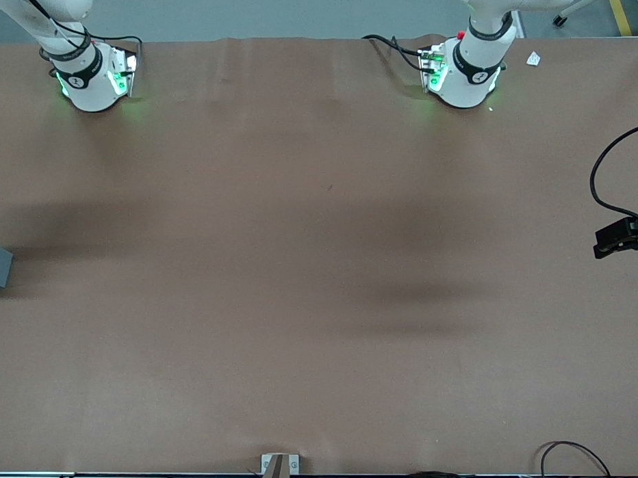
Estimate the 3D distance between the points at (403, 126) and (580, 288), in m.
0.604
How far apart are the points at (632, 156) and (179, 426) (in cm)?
135.3
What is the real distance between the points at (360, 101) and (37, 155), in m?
0.917
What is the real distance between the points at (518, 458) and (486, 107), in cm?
90.2
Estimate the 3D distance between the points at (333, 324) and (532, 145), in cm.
75.2
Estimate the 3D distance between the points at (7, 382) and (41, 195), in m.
0.482
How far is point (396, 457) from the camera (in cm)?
96.4
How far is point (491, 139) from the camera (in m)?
1.240
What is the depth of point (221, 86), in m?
1.312
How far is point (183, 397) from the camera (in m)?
1.016
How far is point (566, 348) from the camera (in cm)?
103.6
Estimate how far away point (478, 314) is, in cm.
106.6
